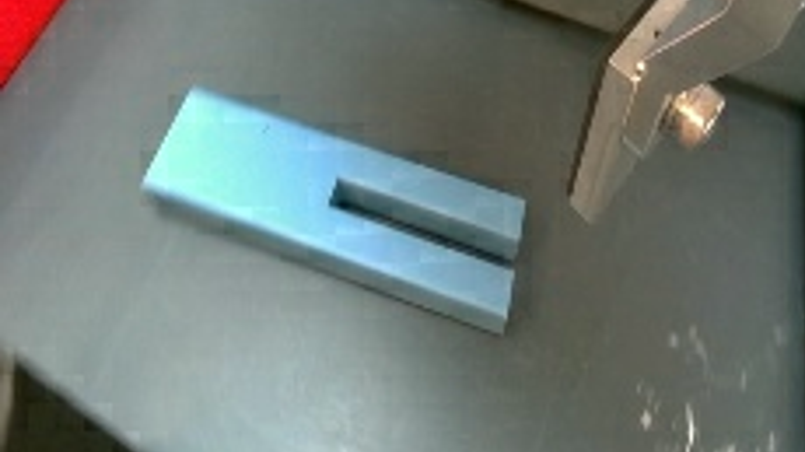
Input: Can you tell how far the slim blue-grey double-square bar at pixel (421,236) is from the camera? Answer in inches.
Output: 8.9 in
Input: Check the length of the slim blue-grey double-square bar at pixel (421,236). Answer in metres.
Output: 0.148 m
